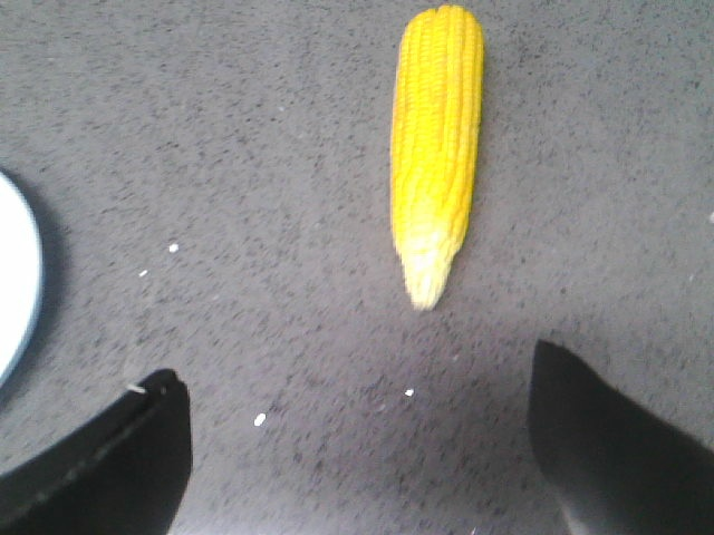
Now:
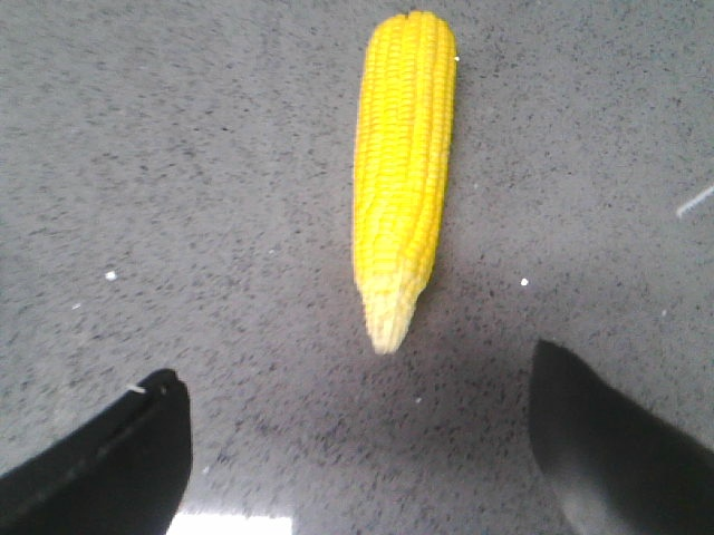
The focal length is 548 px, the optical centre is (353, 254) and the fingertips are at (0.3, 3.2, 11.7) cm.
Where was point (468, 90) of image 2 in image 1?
[495, 79]
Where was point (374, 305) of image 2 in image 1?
[412, 264]
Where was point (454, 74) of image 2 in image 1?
[482, 59]
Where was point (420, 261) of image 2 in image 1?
[454, 222]
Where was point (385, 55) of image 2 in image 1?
[417, 43]
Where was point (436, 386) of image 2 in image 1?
[472, 344]
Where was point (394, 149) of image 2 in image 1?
[427, 124]
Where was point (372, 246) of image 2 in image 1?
[409, 210]
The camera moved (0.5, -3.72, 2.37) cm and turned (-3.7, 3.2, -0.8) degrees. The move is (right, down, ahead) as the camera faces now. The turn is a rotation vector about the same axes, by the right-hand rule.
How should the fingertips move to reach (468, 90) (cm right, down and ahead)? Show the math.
Same point in image 1: (495, 79)
Lens distortion: small
Without the rotation = (495, 79) rotated by (3.7, -3.2, 0.8) degrees = (468, 44)
Shift in y = 44 - 90 = -46 px
Pixels from centre = 44 - 254 = -210 px
Depth = (focal length * move down - pixels from centre * move ahead) / shift = (548 * (-3.72) - (-210) * 2.37) / (-46) = (-2038.56 - (-497.7)) / (-46) = -1540.86 / (-46) = 33.5 cm
Right of the camera = (x - centre x) * depth / focal length = (468 - 353) * 33.5 / 548 = 7.0 cm
Down from the camera = (y - centre y) * depth / focal length = (90 - 254) * 33.5 / 548 = -10.0 cm
From the fingertips = (right, down, depth) - fingertips = (7.0, -10.0, 33.5) - (0.3, 3.2, 11.7) = (6.7, -13.2, 21.8) cm
Between the fingers? no
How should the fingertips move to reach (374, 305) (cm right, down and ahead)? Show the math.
Same point in image 1: (412, 264)
Lens distortion: small
Without the rotation = (412, 264) rotated by (3.7, -3.2, 0.8) degrees = (381, 229)
Shift in y = 229 - 305 = -76 px
Pixels from centre = 229 - 254 = -25 px
Depth = (focal length * move down - pixels from centre * move ahead) / shift = (548 * (-3.72) - (-25) * 2.37) / (-76) = (-2038.56 - (-59.25)) / (-76) = -1979.31 / (-76) = 26.0 cm
Right of the camera = (x - centre x) * depth / focal length = (374 - 353) * 26.0 / 548 = 1.0 cm
Down from the camera = (y - centre y) * depth / focal length = (305 - 254) * 26.0 / 548 = 2.4 cm
From the fingertips = (right, down, depth) - fingertips = (1.0, 2.4, 26.0) - (0.3, 3.2, 11.7) = (0.7, -0.8, 14.3) cm
Between the fingers? no
